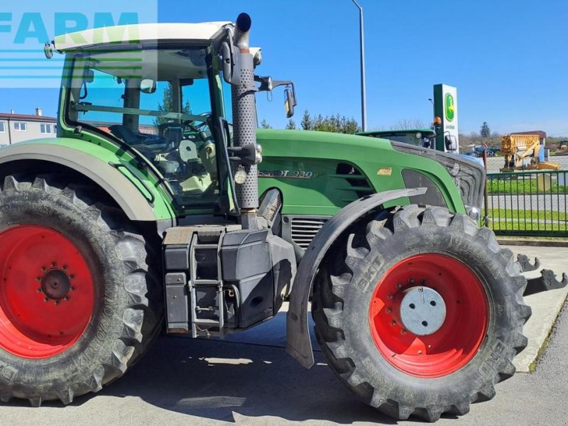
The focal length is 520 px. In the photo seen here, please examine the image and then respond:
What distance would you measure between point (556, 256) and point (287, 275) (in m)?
6.85

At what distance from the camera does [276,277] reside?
12.0ft

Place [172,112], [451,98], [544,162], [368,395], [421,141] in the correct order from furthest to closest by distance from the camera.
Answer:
[544,162] → [451,98] → [421,141] → [172,112] → [368,395]

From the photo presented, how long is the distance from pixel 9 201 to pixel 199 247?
1.39 meters

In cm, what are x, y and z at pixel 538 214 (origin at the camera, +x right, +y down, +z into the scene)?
(532, 2, 1089)

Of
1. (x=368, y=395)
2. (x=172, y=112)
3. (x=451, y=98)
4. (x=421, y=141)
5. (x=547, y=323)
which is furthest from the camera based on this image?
(x=451, y=98)

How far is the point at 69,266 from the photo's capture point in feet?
12.4

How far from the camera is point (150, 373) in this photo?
4266 mm

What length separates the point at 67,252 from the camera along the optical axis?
378 centimetres

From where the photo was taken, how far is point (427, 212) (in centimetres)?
342

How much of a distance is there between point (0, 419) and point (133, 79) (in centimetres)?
256

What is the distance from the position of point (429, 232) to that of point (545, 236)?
27.8ft

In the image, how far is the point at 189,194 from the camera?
3.92m

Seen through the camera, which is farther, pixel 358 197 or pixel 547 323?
pixel 547 323

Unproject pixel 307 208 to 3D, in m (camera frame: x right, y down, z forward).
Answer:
(0.18, -0.04, 4.16)

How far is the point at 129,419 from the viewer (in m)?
3.46

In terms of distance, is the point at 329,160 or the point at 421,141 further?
the point at 421,141

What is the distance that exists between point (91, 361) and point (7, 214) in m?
1.19

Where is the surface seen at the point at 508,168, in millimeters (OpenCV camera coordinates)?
(13729, -2720, 31906)

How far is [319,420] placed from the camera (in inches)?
132

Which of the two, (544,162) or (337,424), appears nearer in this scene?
(337,424)

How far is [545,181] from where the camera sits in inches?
428

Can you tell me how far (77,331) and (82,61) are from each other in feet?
6.58
